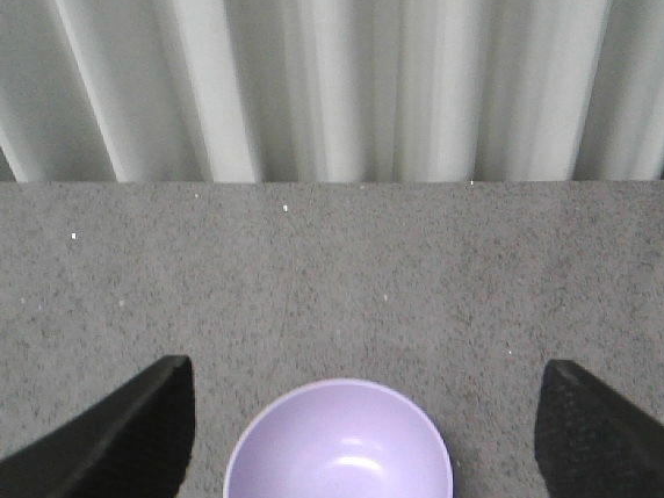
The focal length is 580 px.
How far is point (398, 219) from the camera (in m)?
0.63
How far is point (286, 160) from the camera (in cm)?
70.9
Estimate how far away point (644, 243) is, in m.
0.59
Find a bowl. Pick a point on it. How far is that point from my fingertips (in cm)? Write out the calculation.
Where the fingertips would meet: pixel (371, 400), depth ≈ 12.0 cm
Bowl: pixel (339, 468), depth ≈ 39.3 cm
Ahead = object depth - fingertip depth = 39.3 - 12.0 = 27.3 cm
Right of the fingertips ≈ -2.1 cm
Down from the fingertips ≈ 11.3 cm
Total distance = √(ahead² + right² + down²) = √(27.3² + (-2.1)² + 11.3²) = 29.6 cm
